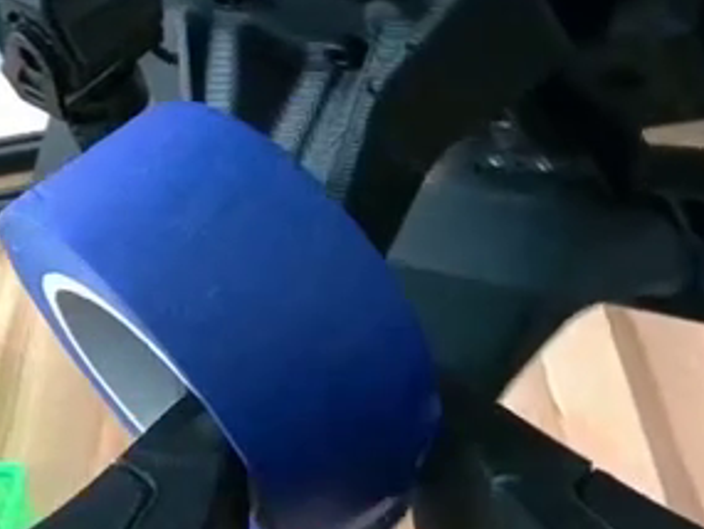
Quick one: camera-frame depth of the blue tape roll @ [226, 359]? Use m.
Depth: 0.076 m.
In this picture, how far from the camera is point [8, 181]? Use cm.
Close to 58.8 cm.
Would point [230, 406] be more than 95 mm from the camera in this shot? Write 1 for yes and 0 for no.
0
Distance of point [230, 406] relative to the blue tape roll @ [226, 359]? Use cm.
Straight line: 0.5 cm.
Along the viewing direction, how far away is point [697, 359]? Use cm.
Depth: 41.6 cm.
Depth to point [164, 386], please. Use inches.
5.0 in.
